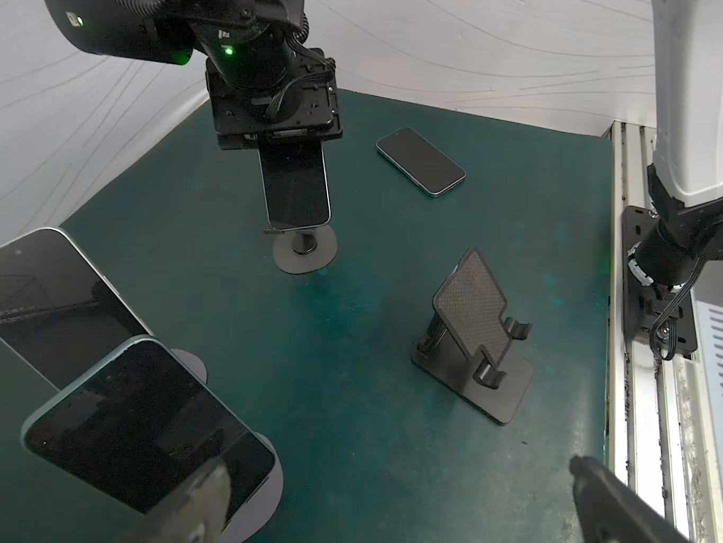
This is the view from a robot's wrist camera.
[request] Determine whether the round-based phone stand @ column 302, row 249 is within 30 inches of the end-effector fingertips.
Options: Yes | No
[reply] Yes
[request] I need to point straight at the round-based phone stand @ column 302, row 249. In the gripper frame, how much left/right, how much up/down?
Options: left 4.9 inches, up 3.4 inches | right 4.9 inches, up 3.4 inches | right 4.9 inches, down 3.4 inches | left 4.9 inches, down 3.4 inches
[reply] left 4.9 inches, down 3.4 inches
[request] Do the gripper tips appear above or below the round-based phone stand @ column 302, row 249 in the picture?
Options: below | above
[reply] below
